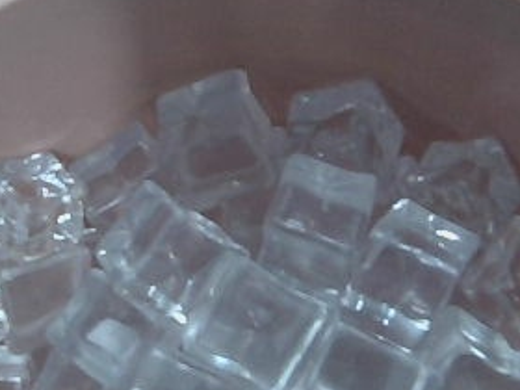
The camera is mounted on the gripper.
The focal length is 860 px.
The width across the ice @ (415, 259) works out to 21 mm.
Measured along its longest side, the ice @ (415, 259) is about 30 mm.
